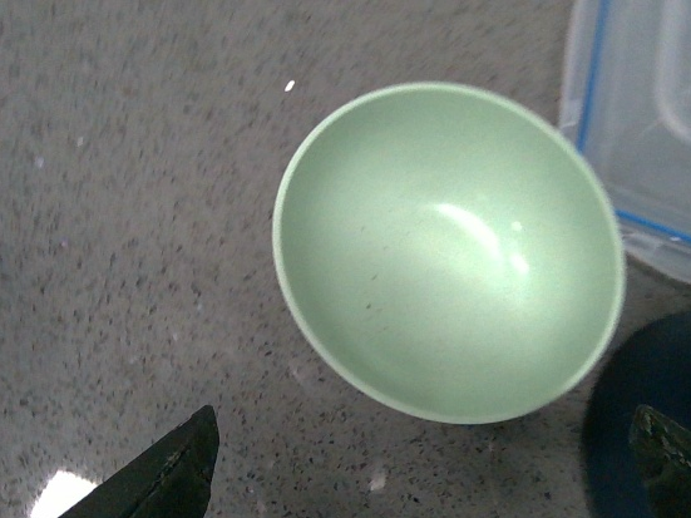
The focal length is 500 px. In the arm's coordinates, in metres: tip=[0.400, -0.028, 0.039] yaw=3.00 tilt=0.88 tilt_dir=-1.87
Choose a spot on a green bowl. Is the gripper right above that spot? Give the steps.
Green bowl: pixel (449, 251)
Where the gripper would land: (336, 452)
Error right in the picture ~ 0.046 m
Error up in the picture ~ 0.089 m
Picture right, in the arm's axes = (cos(yaw), sin(yaw)) = (cos(3.00), sin(3.00)) = (-0.990, 0.141)
Picture up, in the arm's axes = (-sin(yaw), cos(yaw)) = (-0.141, -0.990)
Move = error right * picture right + error up * picture up = 0.046 * (-0.990, 0.141) + 0.089 * (-0.141, -0.990) = (-0.058, -0.082) m
New position = tip + move = (0.400, -0.028) + (-0.058, -0.082) = (0.342, -0.110) m
Distance to move = sqrt((-0.058)**2 + (-0.082)**2) = 0.100 m
Lined up (within 0.02 m)? 0.100 >= 0.02, so no
